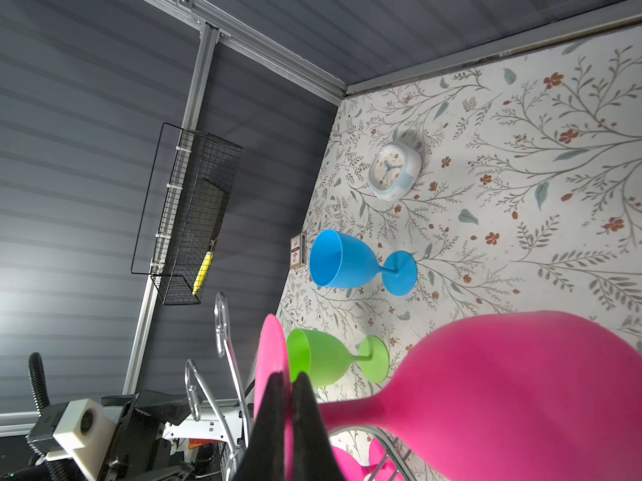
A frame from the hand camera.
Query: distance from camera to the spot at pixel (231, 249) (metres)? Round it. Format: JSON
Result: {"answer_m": 0.78}
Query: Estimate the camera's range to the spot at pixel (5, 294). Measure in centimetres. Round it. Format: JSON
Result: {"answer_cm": 54}
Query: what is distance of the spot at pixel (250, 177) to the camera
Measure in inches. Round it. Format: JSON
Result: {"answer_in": 30}
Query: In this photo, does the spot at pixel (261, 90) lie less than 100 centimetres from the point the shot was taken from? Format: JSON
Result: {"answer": true}
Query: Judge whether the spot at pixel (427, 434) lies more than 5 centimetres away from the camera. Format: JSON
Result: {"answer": true}
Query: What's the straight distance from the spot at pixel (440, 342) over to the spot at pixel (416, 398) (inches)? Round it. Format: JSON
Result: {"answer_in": 1}
